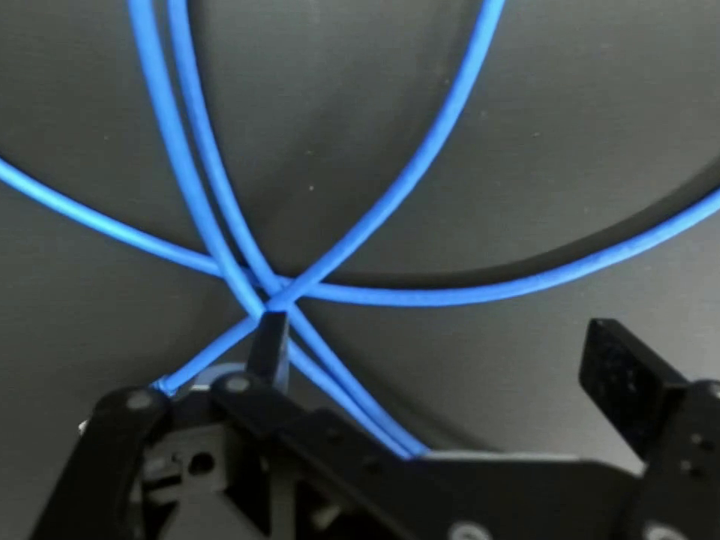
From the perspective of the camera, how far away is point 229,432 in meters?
0.108

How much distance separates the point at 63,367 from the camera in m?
0.218

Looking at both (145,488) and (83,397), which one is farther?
(83,397)

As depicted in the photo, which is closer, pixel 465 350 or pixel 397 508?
pixel 397 508

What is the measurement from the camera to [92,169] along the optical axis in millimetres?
183

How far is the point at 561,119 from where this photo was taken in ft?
0.584

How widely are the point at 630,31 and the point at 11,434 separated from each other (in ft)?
0.920

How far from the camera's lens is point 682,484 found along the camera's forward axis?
0.271 ft

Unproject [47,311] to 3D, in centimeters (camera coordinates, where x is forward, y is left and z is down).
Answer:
(20.7, 12.0, 1.6)

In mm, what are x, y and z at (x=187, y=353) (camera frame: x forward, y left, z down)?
(216, 69, 33)

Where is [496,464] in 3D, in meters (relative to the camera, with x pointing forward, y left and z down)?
(0.096, -0.023, 0.034)

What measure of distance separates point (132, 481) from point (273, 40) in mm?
132

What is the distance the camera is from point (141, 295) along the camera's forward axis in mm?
204

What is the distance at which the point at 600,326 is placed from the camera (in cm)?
15.4

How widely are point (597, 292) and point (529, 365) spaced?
3.8 cm

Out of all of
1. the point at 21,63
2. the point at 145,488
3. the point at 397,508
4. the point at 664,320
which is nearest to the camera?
the point at 397,508

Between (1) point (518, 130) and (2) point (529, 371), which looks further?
(2) point (529, 371)

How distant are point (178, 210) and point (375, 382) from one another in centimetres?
10.1

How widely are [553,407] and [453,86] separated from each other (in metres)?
0.139

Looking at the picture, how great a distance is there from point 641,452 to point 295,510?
8.8 centimetres

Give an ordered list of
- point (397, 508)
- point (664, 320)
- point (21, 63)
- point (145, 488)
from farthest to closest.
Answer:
point (664, 320) → point (21, 63) → point (145, 488) → point (397, 508)

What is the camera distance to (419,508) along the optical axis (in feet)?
0.243

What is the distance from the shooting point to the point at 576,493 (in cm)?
9.0
